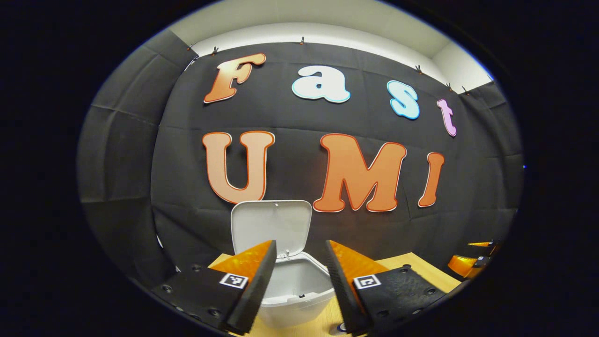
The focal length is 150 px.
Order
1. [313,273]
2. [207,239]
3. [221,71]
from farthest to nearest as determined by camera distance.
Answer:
[207,239] → [221,71] → [313,273]

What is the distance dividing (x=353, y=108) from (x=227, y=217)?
2.512ft

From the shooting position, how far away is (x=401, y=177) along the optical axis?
56.9 centimetres

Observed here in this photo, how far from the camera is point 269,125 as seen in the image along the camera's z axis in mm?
531

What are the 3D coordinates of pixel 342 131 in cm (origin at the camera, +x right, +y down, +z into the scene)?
(16.9, -18.5, 54.6)

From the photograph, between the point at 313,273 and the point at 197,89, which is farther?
the point at 197,89

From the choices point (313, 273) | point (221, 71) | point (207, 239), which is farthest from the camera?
point (207, 239)

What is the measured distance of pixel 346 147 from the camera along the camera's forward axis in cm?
53.9

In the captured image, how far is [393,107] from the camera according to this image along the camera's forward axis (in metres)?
0.547

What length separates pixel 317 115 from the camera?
1.761 feet

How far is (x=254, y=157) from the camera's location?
529 millimetres

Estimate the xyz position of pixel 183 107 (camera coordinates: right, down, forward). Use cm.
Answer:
(-57.2, -36.8, 50.5)

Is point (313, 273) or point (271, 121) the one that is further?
point (271, 121)

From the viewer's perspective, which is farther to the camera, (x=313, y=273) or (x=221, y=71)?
(x=221, y=71)

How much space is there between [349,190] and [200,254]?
2.954ft

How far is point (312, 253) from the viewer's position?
61.5cm

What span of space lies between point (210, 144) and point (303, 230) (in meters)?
0.519

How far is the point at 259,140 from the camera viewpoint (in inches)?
20.43

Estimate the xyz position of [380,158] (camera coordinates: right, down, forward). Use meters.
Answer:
(0.328, -0.070, 0.544)

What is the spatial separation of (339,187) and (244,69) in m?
0.737

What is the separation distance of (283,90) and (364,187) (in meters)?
0.555

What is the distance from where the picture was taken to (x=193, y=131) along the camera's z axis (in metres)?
0.534

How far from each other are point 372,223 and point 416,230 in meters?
0.363
